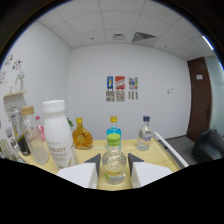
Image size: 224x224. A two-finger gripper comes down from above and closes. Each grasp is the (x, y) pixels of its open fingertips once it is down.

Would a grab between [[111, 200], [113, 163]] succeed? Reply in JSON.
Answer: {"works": false, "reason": "misses"}

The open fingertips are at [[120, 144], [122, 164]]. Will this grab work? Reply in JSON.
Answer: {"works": true}

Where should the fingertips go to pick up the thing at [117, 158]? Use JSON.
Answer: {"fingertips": [[94, 157], [134, 151]]}

